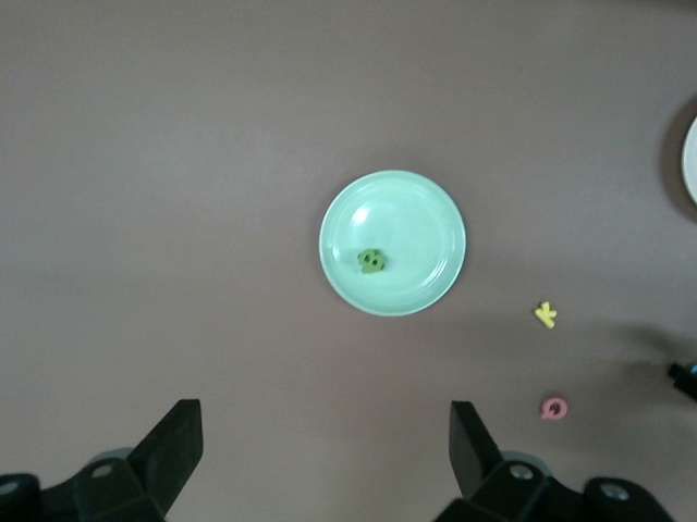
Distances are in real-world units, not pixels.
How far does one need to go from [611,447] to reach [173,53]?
0.86 metres

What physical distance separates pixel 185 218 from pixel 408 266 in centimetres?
33.5

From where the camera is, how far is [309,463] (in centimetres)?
65.5

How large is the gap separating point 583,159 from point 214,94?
52.3 centimetres

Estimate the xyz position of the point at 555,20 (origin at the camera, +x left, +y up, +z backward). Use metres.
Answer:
(-0.271, 0.327, -0.557)

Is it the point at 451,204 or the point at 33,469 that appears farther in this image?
the point at 33,469

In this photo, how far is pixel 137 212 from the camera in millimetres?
625

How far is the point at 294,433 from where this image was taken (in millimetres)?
651

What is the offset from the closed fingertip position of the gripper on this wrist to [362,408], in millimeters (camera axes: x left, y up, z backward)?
(-26, -154, -475)

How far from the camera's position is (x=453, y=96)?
22.69 inches

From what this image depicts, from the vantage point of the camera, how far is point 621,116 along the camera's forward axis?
1.856 ft

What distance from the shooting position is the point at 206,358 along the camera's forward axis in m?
0.65

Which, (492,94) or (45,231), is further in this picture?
(45,231)

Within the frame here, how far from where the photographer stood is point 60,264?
64.3 cm

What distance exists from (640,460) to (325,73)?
72.6 cm

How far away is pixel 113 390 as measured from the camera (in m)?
0.66

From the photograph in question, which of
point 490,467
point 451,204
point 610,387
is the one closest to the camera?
point 490,467

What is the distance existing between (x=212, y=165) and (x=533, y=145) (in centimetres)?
45.2

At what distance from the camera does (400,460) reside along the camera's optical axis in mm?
645

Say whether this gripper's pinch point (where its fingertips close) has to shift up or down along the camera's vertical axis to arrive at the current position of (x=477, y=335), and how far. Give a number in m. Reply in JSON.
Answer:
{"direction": "down", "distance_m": 0.040}

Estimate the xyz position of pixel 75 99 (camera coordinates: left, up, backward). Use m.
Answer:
(0.403, 0.243, -0.610)

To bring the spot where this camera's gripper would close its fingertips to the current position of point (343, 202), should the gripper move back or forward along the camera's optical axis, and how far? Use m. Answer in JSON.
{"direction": "forward", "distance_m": 0.423}

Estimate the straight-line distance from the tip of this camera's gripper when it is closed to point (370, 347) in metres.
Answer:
0.47

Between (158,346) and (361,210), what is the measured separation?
1.231ft

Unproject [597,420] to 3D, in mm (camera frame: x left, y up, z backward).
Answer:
(-362, -229, -617)

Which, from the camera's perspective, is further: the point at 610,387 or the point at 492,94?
the point at 610,387

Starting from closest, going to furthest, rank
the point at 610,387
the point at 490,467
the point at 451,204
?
the point at 490,467 < the point at 451,204 < the point at 610,387
